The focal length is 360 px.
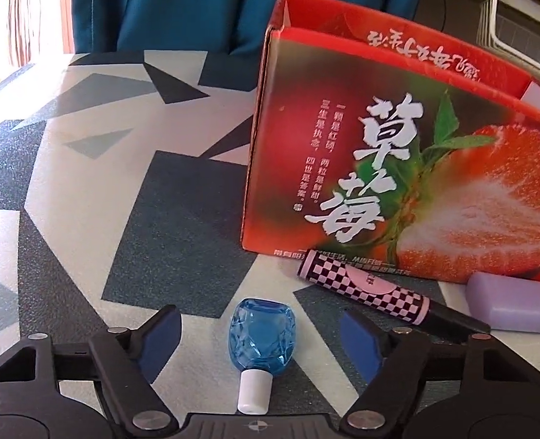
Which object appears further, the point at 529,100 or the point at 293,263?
the point at 529,100

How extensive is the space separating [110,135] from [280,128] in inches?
7.60

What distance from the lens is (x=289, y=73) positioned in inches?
5.72

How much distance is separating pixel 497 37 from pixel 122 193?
0.677 m

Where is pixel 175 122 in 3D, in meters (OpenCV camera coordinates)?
(-0.088, -0.091, 0.323)

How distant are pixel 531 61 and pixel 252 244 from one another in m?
0.456

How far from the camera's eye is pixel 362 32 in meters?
0.322

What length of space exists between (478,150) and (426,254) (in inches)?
2.90

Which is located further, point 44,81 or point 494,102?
point 44,81

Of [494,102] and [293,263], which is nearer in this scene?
[494,102]

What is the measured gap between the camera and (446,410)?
0.058 m

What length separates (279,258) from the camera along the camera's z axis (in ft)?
0.710

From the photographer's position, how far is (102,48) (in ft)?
1.521

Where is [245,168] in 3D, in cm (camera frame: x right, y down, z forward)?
(-1.9, -3.9, 28.2)

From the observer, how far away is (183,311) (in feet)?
0.580

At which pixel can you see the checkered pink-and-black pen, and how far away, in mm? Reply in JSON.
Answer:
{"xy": [367, 285], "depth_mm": 190}

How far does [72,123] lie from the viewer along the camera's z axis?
0.297 m

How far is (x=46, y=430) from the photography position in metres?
0.048

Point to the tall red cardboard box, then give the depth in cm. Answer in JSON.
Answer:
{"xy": [436, 171], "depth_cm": 16.9}
